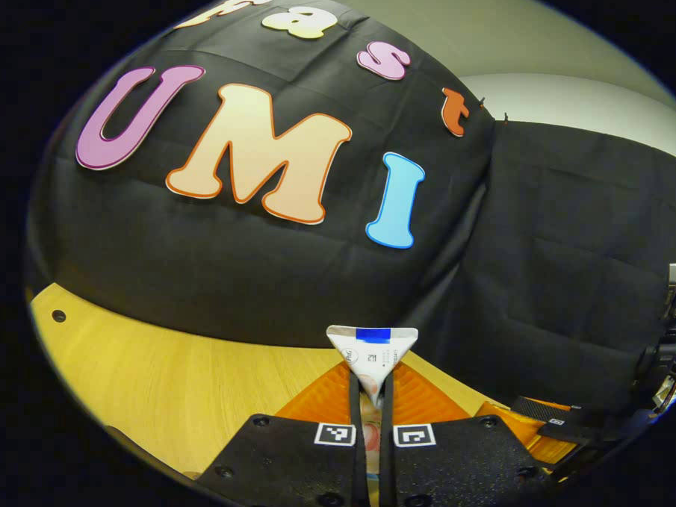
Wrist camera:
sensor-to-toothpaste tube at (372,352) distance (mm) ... 121
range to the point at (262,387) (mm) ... 349
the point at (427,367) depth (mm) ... 563
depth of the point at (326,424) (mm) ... 65
